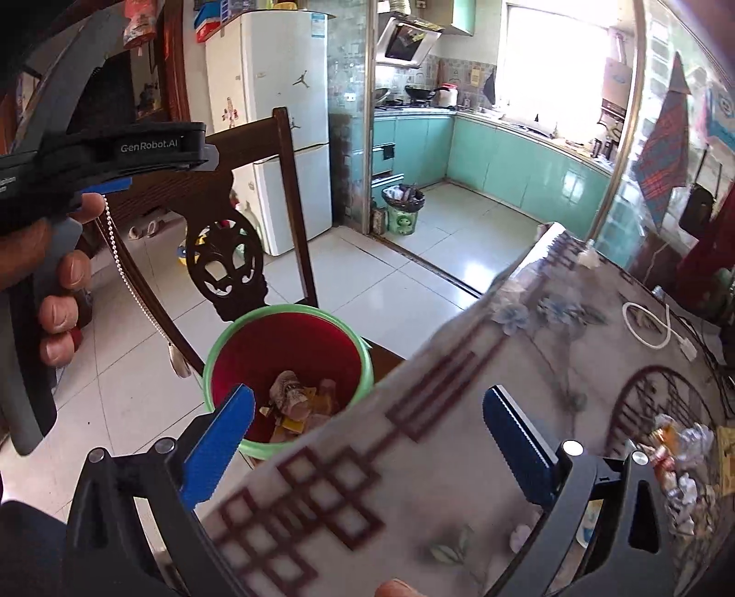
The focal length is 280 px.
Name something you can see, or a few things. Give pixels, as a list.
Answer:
- counter (680, 464)
- white cable (653, 326)

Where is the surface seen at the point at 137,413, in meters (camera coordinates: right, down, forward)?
(-1.058, 0.473, 0.903)

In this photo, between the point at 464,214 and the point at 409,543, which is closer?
the point at 409,543

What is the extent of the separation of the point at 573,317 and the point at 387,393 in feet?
0.992

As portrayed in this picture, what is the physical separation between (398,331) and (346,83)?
56.11 inches

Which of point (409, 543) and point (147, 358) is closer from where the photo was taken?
point (409, 543)

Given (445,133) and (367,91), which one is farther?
(445,133)

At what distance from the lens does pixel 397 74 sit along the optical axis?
1.981 meters

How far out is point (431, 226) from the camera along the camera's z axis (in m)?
1.946

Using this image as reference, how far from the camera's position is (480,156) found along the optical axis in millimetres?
2207

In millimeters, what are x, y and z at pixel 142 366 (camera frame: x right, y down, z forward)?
(-1145, 287, 1075)

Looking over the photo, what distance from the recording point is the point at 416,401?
0.259 meters

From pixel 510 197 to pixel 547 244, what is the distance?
2198 millimetres

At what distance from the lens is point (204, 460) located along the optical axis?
0.219ft

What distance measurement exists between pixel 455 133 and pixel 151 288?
2.843m

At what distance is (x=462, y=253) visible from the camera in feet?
5.670

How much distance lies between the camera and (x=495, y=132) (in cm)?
195.4

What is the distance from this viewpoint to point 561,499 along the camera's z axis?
4.5 centimetres
